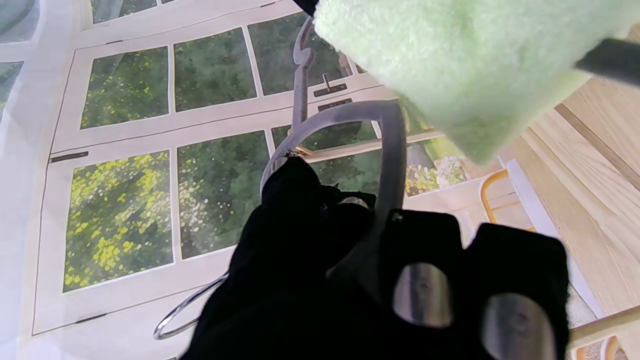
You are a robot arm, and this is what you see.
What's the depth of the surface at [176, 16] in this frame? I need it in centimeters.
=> Somewhere near 68.8 centimeters.
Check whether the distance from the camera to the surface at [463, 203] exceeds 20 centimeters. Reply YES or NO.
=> YES
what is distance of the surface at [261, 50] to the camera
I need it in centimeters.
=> Looks like 64.1 centimeters.
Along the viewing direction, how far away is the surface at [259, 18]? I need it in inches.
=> The surface at [259, 18] sits about 26.7 inches away.
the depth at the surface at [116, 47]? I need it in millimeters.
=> The camera is 645 millimeters from the surface at [116, 47].
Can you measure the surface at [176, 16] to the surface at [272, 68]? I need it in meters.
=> Somewhere around 0.314 meters.
